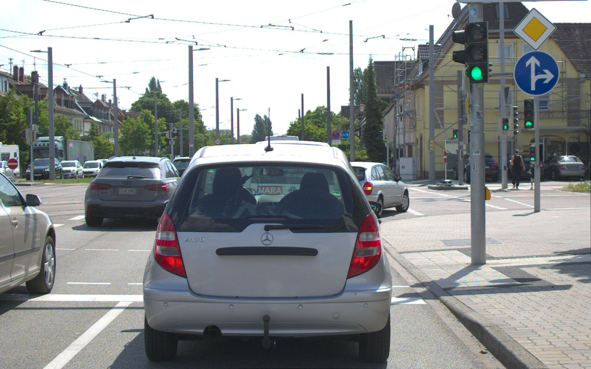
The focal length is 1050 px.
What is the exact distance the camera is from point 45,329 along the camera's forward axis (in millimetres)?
8962

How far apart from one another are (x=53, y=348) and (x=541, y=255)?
8.56m

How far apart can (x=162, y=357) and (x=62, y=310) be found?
10.3 ft

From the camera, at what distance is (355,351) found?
7372mm

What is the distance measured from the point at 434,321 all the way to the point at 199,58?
6049 centimetres

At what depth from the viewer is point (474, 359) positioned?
7794 mm

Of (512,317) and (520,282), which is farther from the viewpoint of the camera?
(520,282)

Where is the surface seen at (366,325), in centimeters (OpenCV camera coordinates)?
(47, 93, 683)

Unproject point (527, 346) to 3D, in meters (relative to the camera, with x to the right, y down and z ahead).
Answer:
(1.73, 1.21, 7.78)

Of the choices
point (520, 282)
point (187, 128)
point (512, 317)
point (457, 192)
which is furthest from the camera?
point (187, 128)

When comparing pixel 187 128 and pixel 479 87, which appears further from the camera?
pixel 479 87

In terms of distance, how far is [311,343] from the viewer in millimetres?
6792

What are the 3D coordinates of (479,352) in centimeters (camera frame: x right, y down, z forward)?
(144, 132, 819)

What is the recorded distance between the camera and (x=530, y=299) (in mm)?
10535

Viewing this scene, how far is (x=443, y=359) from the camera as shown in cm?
781

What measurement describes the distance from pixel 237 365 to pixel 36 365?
57.6 inches

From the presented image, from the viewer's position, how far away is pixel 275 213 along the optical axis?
7823 millimetres

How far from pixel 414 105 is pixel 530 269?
64672 millimetres

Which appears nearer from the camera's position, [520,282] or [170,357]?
[170,357]

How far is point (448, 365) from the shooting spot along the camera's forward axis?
25.0 ft

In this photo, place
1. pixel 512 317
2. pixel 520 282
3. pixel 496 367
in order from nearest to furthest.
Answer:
1. pixel 496 367
2. pixel 512 317
3. pixel 520 282

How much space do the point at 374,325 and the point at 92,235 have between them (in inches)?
509

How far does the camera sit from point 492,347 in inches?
326
